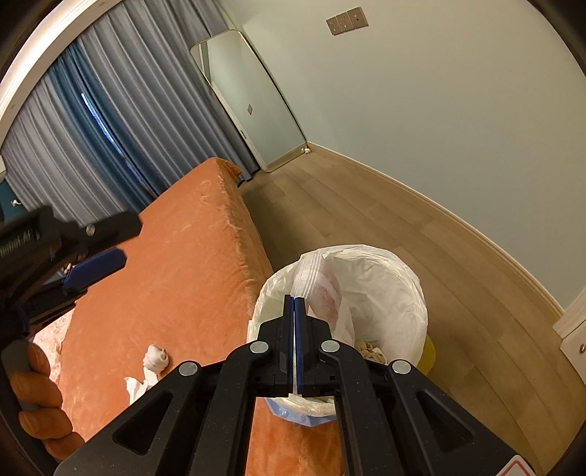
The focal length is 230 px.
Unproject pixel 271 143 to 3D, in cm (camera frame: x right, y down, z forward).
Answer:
(-21.4, -93.7, 193.1)

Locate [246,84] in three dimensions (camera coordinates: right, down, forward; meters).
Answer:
(-0.415, -1.399, 1.578)

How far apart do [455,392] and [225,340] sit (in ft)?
2.263

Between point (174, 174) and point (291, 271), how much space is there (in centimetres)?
188.2

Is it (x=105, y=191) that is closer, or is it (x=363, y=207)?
(x=363, y=207)

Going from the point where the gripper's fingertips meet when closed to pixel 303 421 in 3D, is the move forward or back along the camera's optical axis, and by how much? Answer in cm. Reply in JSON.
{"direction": "forward", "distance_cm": 9.4}

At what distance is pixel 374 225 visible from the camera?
1066 millimetres

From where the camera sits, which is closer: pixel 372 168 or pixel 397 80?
pixel 397 80

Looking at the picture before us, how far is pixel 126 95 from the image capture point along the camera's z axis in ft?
3.851

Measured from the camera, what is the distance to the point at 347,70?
82.2 cm

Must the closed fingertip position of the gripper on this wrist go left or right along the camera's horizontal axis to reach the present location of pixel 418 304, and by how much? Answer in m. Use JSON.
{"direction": "right", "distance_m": 0.155}

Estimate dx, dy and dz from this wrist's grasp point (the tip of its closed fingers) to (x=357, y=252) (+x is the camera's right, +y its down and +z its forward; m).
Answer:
(0.097, -0.026, 0.217)

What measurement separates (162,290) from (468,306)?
1.011m

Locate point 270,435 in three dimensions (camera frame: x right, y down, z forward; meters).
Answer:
(-0.033, 0.258, 0.228)

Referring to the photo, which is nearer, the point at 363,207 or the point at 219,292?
the point at 219,292

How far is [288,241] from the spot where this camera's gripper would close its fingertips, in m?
1.117

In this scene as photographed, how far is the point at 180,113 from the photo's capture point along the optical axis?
149.3 cm

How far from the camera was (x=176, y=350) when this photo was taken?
39.6cm

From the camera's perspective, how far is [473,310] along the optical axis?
23.38 inches

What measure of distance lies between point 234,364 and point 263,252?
0.721 m

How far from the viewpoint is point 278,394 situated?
0.226 ft

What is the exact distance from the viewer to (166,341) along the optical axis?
0.426 m

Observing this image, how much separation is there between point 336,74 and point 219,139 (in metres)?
1.204

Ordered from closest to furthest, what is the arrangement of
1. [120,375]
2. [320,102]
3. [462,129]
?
1. [120,375]
2. [462,129]
3. [320,102]

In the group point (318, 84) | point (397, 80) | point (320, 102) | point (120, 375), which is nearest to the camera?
point (120, 375)

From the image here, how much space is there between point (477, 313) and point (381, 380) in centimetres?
82.0

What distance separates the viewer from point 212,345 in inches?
14.64
